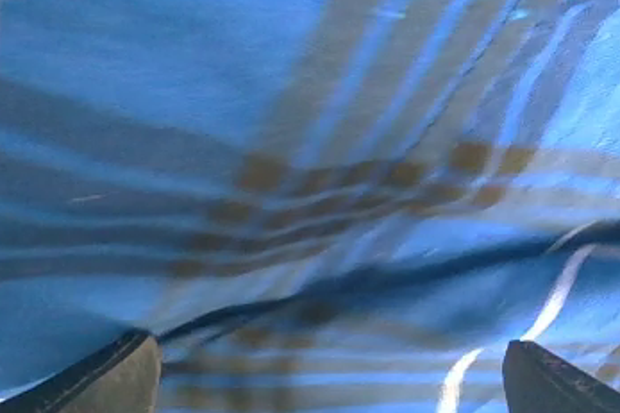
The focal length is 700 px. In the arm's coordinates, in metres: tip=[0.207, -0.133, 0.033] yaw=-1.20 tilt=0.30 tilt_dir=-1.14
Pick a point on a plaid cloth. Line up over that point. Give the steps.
Plaid cloth: pixel (345, 115)
Where the gripper would land: (304, 289)
Error right in the image: about 0.009 m
Error up in the image: about 0.048 m
Image right, in the arm's axes = (cos(yaw), sin(yaw)) = (cos(-1.20), sin(-1.20)) = (0.362, -0.932)
Image up, in the arm's axes = (-sin(yaw), cos(yaw)) = (0.932, 0.362)
Move = error right * image right + error up * image up = 0.009 * (0.362, -0.932) + 0.048 * (0.932, 0.362) = (0.048, 0.009) m
New position = tip + move = (0.207, -0.133) + (0.048, 0.009) = (0.255, -0.124) m
Length of the move = sqrt(0.048^2 + 0.009^2) = 0.049 m
Lined up already (within 0.02 m)? 0.049 >= 0.02, so no
